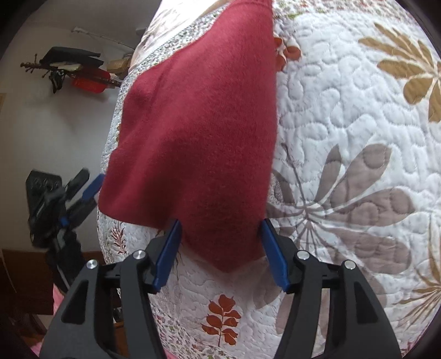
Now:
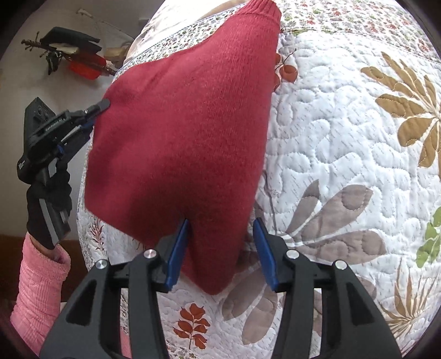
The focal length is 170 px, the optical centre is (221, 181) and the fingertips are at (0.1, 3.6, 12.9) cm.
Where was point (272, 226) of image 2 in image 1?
[299, 196]
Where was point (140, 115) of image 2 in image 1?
[153, 111]
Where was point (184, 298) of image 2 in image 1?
[212, 289]
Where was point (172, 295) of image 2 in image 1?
[200, 288]
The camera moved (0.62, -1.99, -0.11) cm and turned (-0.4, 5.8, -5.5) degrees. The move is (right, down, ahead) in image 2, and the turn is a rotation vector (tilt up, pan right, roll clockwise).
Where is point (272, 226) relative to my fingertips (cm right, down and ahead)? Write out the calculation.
Match in image 1: (299, 196)
Lens distortion: small
With the camera's turn undone = (299, 196) rotated by (0.4, -5.8, 5.5) degrees = (277, 201)
Parallax in y = 201 − 226 = -25 px
Pixels from centre = 201 − 181 = 20 px
Depth = (focal length × move down − pixels from centre × move ahead) / parallax = (170 × (-1.99) − 20 × (-0.11)) / (-25) = (-338.3 − (-2.2)) / (-25) = -336.1 / (-25) = 13.4 cm
Right of the camera ≈ 4.2 cm
Down from the camera ≈ 3.7 cm
From the fingertips = (right, down, depth) − fingertips = (4.2, 3.7, 13.4) − (0.1, 3.6, 12.9) = (4.1, 0.1, 0.5) cm
Would closing now pinch that exact spot? maybe
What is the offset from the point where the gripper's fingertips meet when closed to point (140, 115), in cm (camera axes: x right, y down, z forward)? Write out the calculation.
Match in image 1: (153, 111)
Lens distortion: too large to triangulate
Depth by eye ≈ 16.7 cm
Right of the camera ≈ -9.3 cm
Down from the camera ≈ -7.5 cm
From the fingertips = (right, down, depth) − fingertips = (-9.3, -7.5, 16.7) − (0.1, 3.6, 12.9) = (-9.4, -11.1, 3.8) cm
Would closing now pinch that exact spot? no
